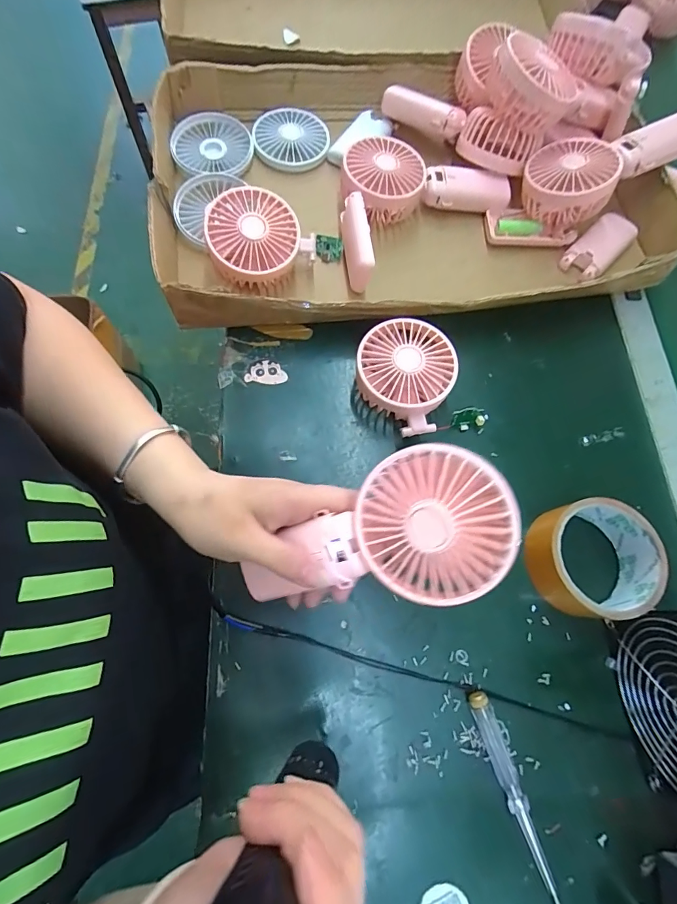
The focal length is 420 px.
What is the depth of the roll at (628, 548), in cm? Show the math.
Edge pixels: (524, 559), (668, 559)
Physical size ~ 11.6 cm
Size in pixels = 668 - 524 = 144 px
Distance from the camera = focal length * physical size / size in pixels = 420 * 11.6 / 144 = 33.8 cm
